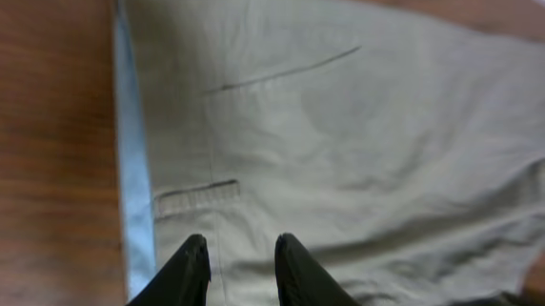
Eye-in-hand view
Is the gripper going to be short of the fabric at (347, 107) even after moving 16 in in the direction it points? no
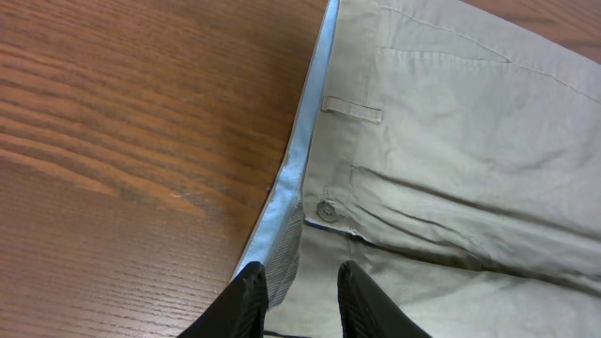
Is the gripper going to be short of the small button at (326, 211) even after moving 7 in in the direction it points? no
